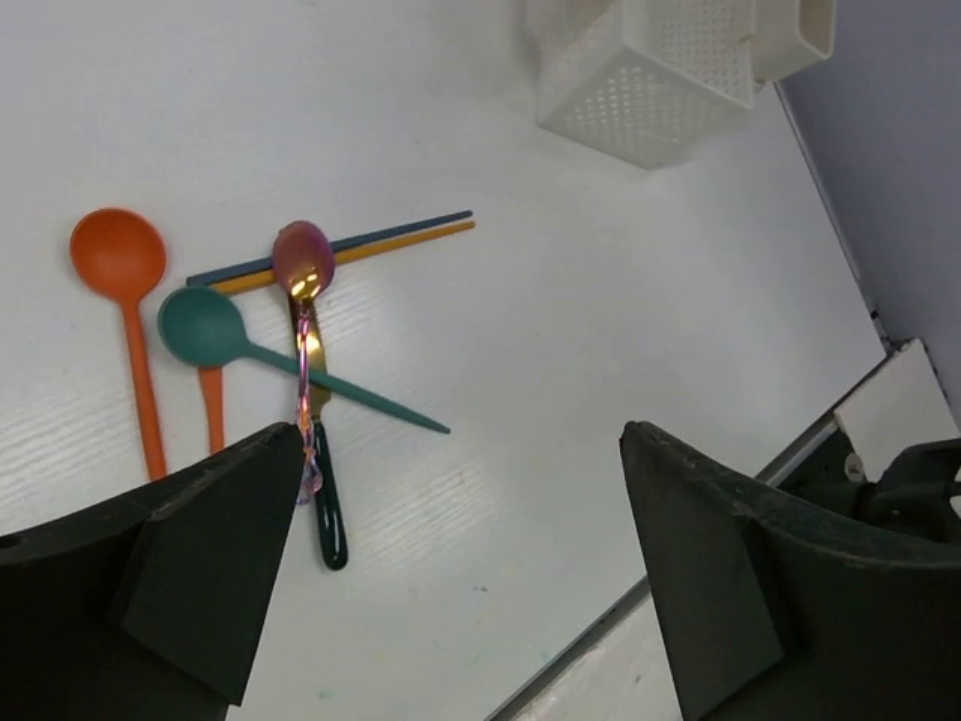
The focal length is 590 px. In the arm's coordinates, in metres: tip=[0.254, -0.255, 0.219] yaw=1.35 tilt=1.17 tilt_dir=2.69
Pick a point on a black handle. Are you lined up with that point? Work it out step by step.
Black handle: pixel (325, 502)
Where the gripper would land, going straight down: (303, 471)
Gap right in the picture ≈ 0.011 m
Gap up in the picture ≈ -0.017 m
Picture right, in the arm's axes = (cos(yaw), sin(yaw)) = (cos(1.35), sin(1.35)) = (0.219, 0.976)
Picture up, in the arm's axes = (-sin(yaw), cos(yaw)) = (-0.976, 0.219)
Move = gap right * picture right + gap up * picture up = 0.011 * (0.219, 0.976) + (-0.017) * (-0.976, 0.219) = (0.019, 0.007) m
New position = tip + move = (0.254, -0.255) + (0.019, 0.007) = (0.273, -0.248) m
Length of the move = sqrt(0.019^2 + 0.007^2) = 0.02025 m
Lined up (within 0.02 m)? 0.02025 >= 0.02, so no
